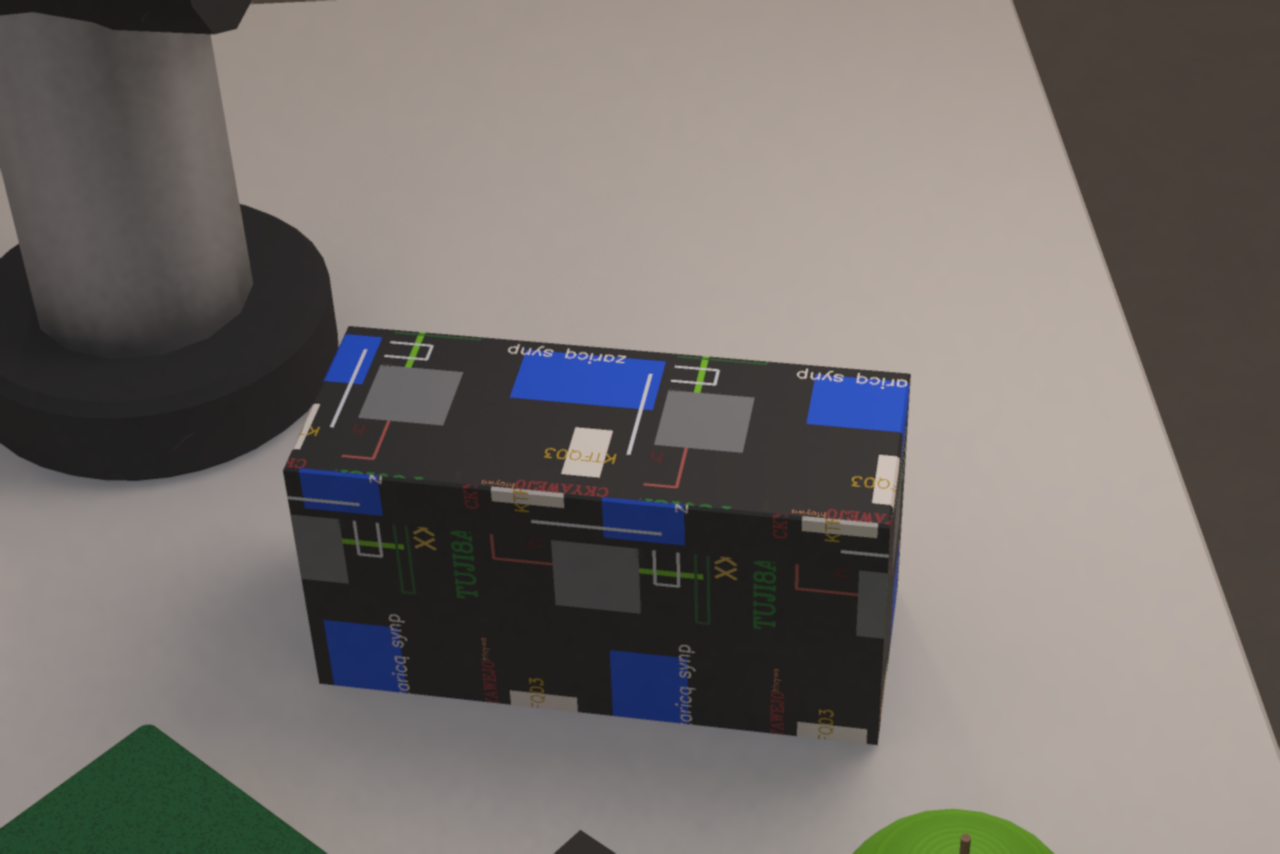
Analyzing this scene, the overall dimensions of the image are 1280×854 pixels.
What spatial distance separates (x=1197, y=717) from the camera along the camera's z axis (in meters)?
0.67

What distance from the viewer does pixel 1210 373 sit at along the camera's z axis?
1957 mm

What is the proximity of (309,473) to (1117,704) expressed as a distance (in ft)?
0.82

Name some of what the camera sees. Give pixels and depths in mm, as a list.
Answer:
- box [604, 530]: 628 mm

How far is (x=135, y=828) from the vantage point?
2.008 ft

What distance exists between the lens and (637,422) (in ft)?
2.12

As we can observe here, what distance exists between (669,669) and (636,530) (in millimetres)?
55

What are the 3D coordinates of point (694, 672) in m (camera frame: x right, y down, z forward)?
(0.016, 0.072, 0.658)

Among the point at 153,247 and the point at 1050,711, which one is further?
the point at 153,247

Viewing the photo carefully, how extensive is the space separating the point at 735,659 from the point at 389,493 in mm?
111

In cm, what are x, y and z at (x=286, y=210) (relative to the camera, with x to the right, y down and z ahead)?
(-14.1, -8.6, 89.4)

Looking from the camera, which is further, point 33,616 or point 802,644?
point 33,616

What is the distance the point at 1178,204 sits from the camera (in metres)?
2.16

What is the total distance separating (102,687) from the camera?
693 millimetres

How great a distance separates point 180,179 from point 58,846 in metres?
0.23

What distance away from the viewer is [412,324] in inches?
32.79

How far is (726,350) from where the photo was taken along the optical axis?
81.5 centimetres
